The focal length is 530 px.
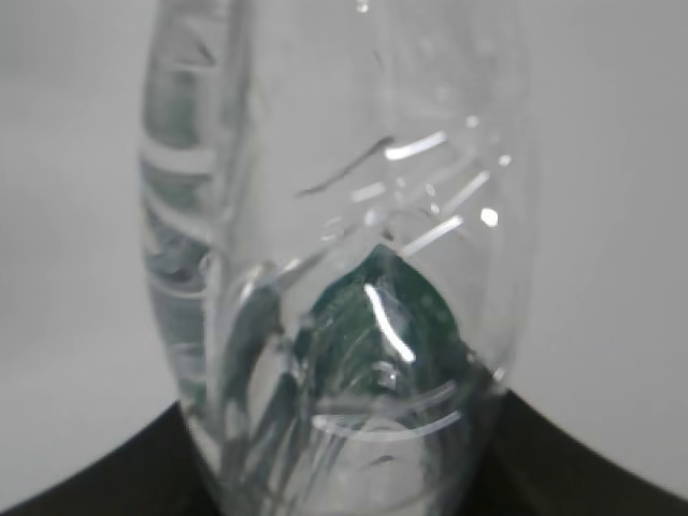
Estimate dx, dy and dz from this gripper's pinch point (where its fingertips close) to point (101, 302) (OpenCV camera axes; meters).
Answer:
(-0.143, 0.012, 0.191)

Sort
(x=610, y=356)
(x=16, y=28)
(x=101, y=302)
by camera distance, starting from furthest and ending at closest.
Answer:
(x=610, y=356), (x=101, y=302), (x=16, y=28)

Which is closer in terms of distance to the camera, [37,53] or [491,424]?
[491,424]

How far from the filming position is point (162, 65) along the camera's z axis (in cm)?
31.2

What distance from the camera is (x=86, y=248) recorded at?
0.963 feet

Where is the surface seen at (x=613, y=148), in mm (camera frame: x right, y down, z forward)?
(189, -64, 377)

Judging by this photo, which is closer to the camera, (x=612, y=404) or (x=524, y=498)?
(x=524, y=498)

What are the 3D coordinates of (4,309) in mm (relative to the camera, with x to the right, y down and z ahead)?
(-163, 34, 253)

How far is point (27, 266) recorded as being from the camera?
0.856 feet

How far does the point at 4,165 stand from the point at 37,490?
178 mm

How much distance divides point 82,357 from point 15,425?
0.047m

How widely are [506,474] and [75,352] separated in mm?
292

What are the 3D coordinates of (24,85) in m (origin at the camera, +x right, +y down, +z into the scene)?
(-0.148, -0.070, 0.243)

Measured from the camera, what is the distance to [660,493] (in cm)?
6.2

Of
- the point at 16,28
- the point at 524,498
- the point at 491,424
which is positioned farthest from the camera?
the point at 16,28

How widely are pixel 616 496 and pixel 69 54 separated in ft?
0.948

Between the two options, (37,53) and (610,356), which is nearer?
(37,53)

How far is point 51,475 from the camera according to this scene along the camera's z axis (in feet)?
0.974

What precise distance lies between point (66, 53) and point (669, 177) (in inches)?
15.32

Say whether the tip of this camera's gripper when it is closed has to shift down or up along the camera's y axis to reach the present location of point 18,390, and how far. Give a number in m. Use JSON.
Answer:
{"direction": "down", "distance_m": 0.051}

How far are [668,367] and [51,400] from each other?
40.1 centimetres

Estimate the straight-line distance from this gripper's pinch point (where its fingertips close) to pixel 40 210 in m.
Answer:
0.210

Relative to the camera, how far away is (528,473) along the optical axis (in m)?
0.066

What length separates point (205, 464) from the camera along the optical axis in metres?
0.072

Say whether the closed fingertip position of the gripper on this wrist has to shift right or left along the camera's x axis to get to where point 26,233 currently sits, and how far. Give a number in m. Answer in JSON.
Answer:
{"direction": "left", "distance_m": 0.154}

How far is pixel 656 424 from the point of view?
0.383m

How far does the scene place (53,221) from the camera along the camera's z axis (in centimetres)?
27.0
